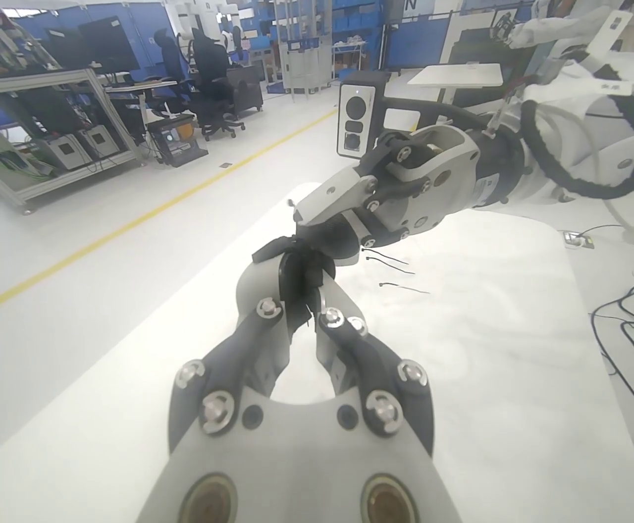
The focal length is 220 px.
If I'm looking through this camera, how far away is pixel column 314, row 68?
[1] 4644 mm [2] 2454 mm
[1]
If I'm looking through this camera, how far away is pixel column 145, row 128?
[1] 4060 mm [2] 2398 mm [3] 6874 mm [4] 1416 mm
[2]
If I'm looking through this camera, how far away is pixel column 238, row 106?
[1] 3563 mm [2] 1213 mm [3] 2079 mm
[1]
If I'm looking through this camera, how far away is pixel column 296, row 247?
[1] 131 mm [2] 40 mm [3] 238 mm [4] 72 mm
[1]
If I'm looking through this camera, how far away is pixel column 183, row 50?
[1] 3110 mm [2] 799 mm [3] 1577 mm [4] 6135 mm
[1]
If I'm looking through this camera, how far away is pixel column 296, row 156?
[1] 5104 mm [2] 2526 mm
[2]
